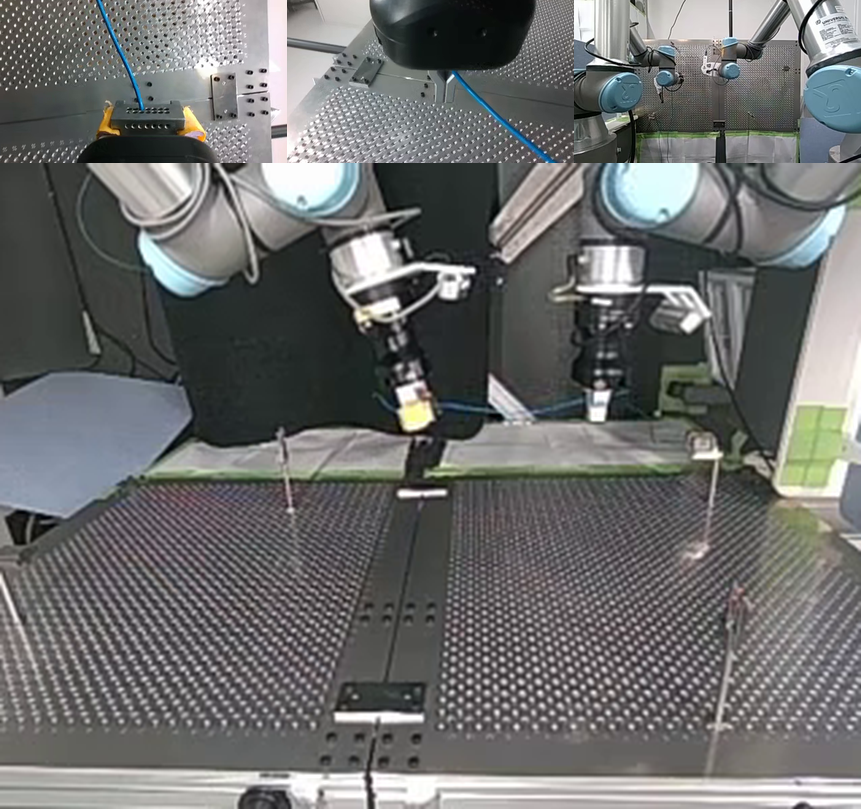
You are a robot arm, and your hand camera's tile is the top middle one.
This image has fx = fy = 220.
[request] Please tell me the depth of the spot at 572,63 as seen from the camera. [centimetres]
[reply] 58.4 centimetres
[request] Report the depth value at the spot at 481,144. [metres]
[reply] 0.415 metres
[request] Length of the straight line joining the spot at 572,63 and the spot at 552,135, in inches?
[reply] 10.0 inches
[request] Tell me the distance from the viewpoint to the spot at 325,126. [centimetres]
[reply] 43.5 centimetres
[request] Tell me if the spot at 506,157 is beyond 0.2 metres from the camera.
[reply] yes
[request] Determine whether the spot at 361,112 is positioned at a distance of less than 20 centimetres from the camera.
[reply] no
